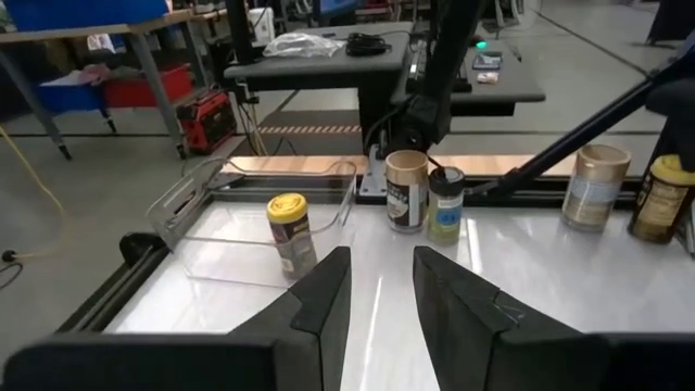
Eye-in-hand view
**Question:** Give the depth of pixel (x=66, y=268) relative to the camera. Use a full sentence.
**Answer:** From the lens, pixel (x=66, y=268) is about 1.88 metres away.

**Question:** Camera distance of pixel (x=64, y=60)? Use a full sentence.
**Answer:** Seen from the camera, pixel (x=64, y=60) lies at a depth of 3.14 metres.

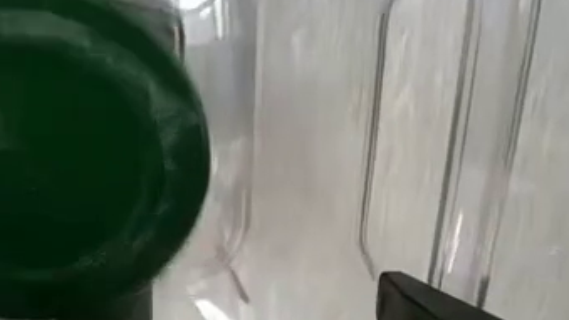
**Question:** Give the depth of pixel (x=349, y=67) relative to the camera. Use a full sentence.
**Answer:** From the lens, pixel (x=349, y=67) is about 0.19 metres away.

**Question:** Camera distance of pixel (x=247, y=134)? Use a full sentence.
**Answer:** Seen from the camera, pixel (x=247, y=134) lies at a depth of 0.18 metres.

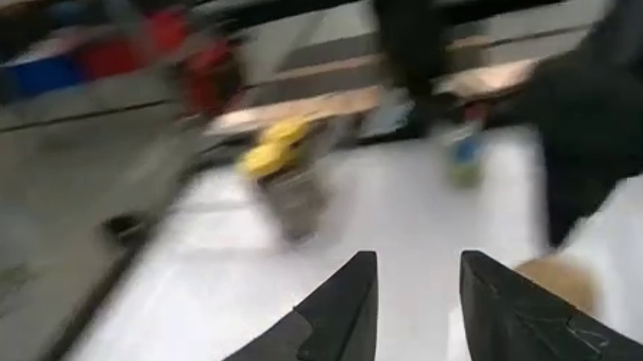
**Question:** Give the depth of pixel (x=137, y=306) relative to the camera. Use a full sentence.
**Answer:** From the lens, pixel (x=137, y=306) is about 0.55 metres away.

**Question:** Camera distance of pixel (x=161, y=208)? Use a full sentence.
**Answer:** Seen from the camera, pixel (x=161, y=208) lies at a depth of 0.66 metres.

